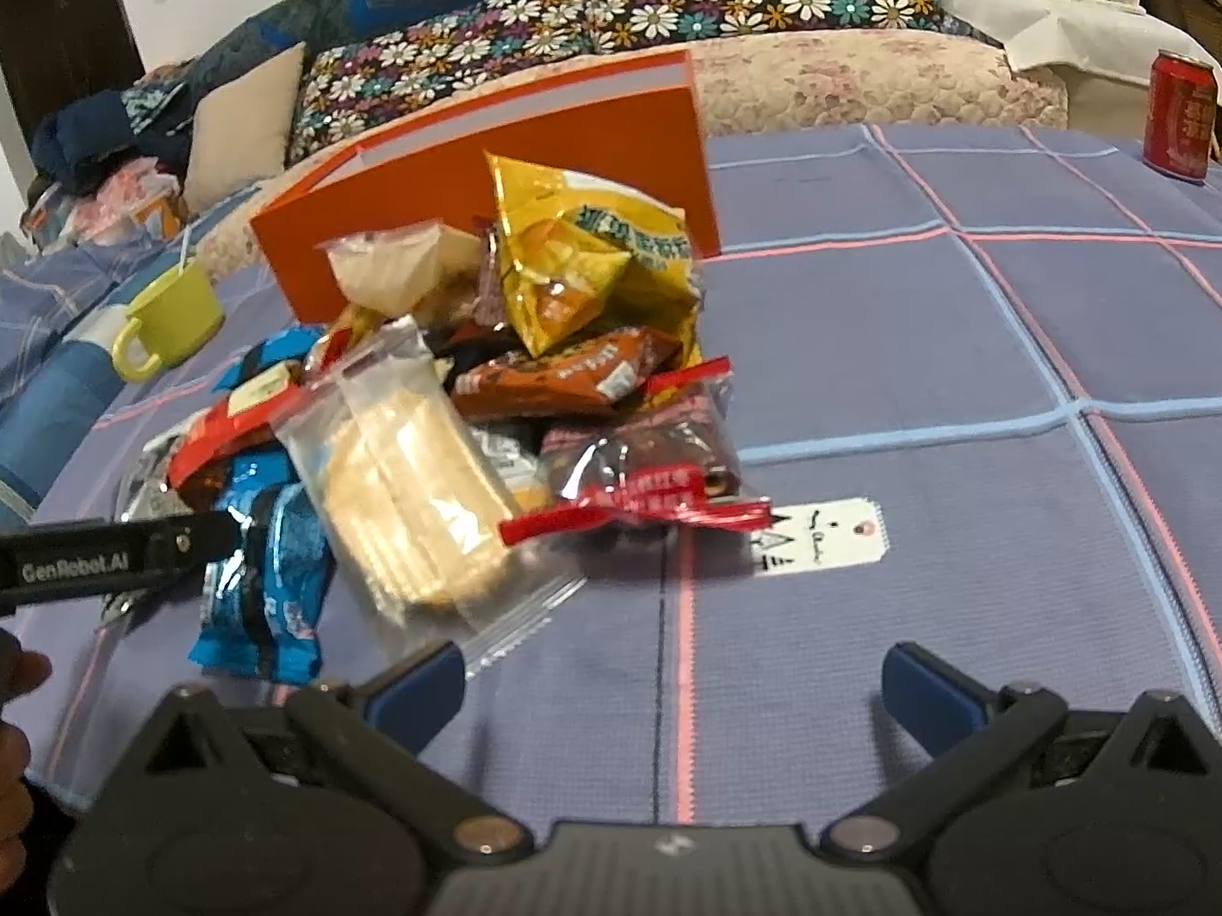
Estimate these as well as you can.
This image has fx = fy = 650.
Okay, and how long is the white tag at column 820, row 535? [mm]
43 millimetres
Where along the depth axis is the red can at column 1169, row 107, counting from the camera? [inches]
13.4 inches
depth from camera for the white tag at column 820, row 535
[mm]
202 millimetres
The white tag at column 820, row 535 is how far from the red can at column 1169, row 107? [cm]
51.0 centimetres
